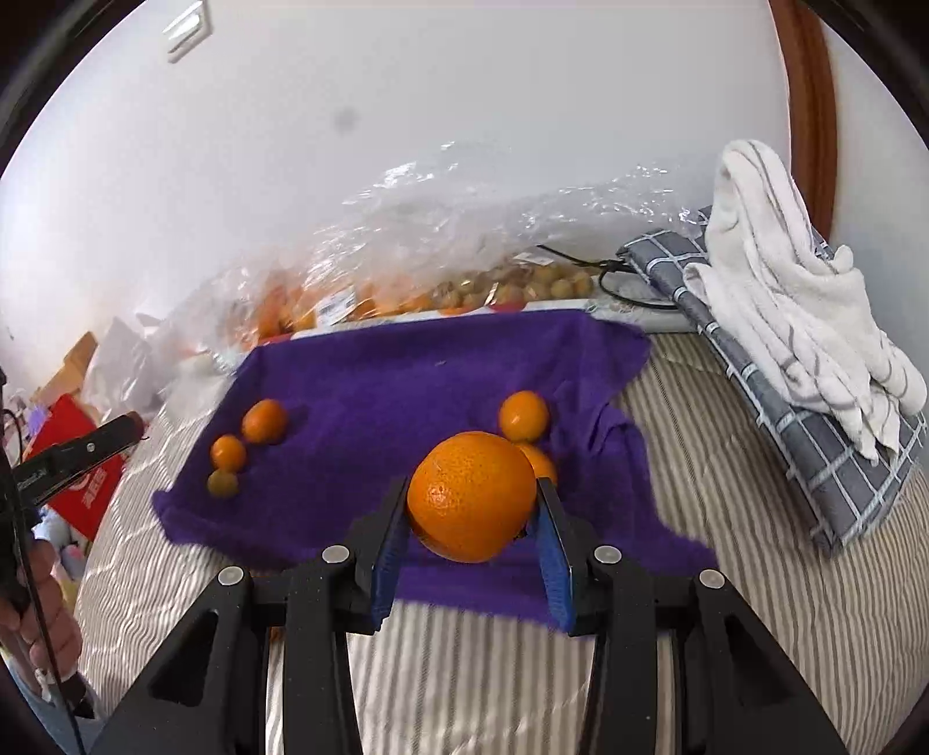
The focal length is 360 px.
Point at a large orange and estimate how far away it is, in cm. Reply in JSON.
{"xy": [472, 491], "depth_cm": 9.6}
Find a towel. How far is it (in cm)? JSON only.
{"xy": [762, 302], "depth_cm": 18.0}
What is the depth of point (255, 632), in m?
0.06
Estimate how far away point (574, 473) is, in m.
0.20
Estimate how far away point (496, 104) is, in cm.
29.3
